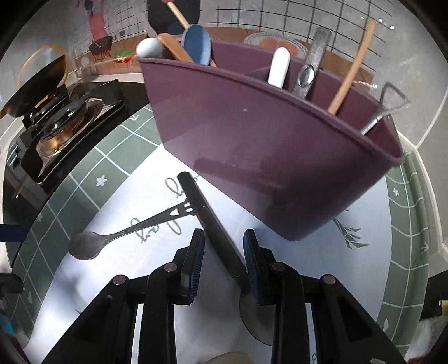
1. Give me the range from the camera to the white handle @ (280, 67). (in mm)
97
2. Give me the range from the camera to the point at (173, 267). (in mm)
78
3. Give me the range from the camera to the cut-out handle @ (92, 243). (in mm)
117
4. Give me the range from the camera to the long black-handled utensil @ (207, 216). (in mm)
139
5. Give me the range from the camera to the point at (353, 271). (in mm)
111
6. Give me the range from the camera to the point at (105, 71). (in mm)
400
